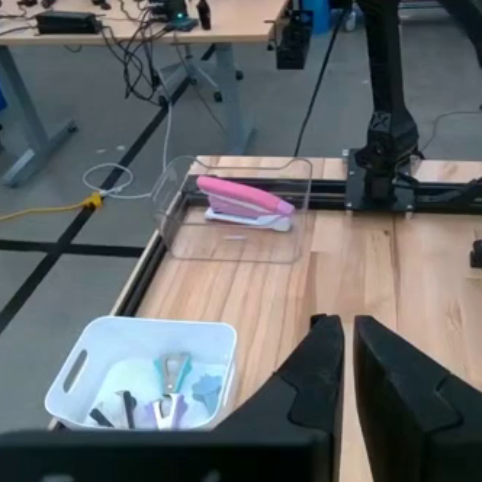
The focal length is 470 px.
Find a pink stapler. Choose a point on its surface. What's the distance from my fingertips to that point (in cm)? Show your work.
Where the fingertips would meet: pixel (350, 340), depth ≈ 11.0 cm
Pink stapler: pixel (243, 205), depth ≈ 81.9 cm
Ahead = object depth - fingertip depth = 81.9 - 11.0 = 70.9 cm
Right of the fingertips ≈ -12.1 cm
Down from the fingertips ≈ -11.1 cm
Distance = sqrt(ahead^2 + right^2 + down^2) = sqrt(70.9^2 + (-12.1)^2 + (-11.1)^2) = 72.8 cm
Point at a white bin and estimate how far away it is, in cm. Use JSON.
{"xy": [121, 346], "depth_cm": 61.9}
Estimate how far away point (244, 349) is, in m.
0.652
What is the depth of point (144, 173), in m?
2.656
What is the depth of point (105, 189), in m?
2.558
